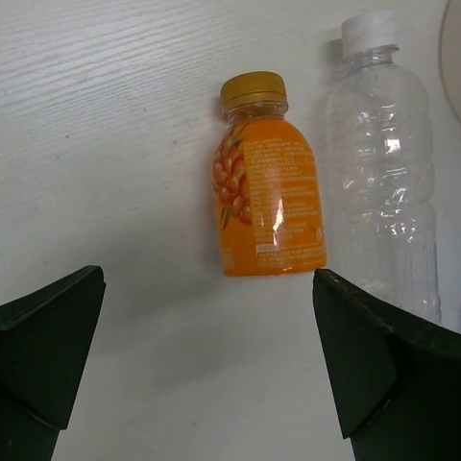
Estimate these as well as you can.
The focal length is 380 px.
**When handing tools across in bottom-to-top image order, which of the white cap at (368, 31) or the orange bottle at (263, 168) passes over last?**
the white cap

**Seen from the camera, does reaching the orange bottle at (263, 168) from its right put the hand between the white cap at (368, 31) and the orange bottle at (263, 168)?**
yes

**In the camera's view, which way would the orange bottle at (263, 168) need to slide to line up with the white cap at (368, 31): right or left?**
right

**Turn the image a quarter turn counterclockwise. Which of the orange bottle at (263, 168) or the white cap at (368, 31) would then be further right?**
the orange bottle

